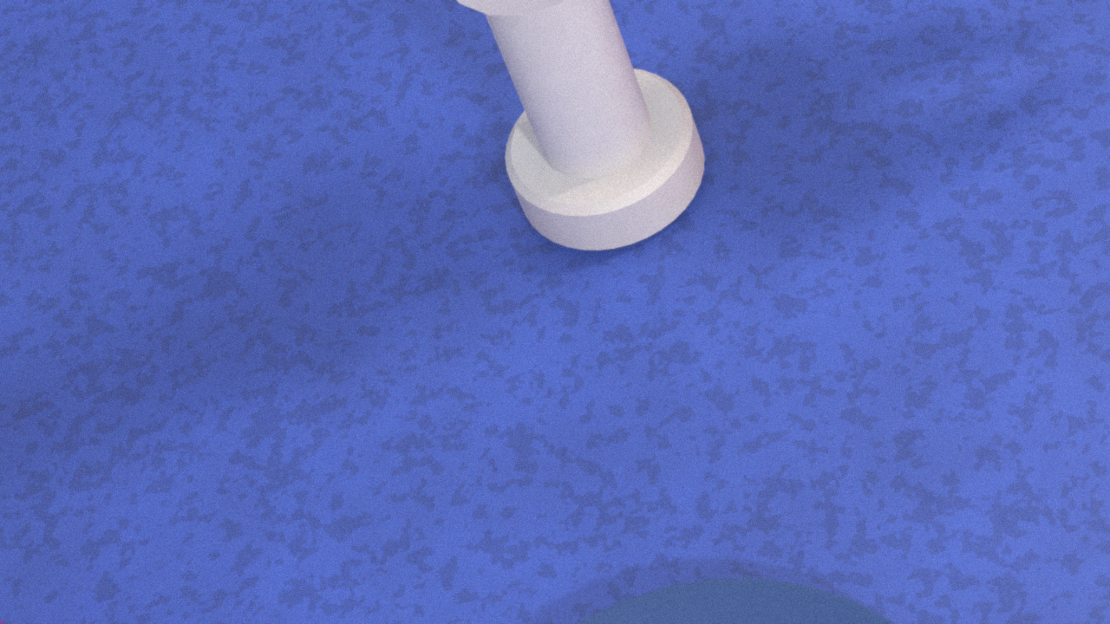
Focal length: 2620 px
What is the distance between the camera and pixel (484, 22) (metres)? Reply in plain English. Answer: Pixel (484, 22) sits about 1.40 m away.
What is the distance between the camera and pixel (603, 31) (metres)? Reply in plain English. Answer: Pixel (603, 31) sits about 1.21 m away.
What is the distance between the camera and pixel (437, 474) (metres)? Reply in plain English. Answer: Pixel (437, 474) sits about 1.23 m away.
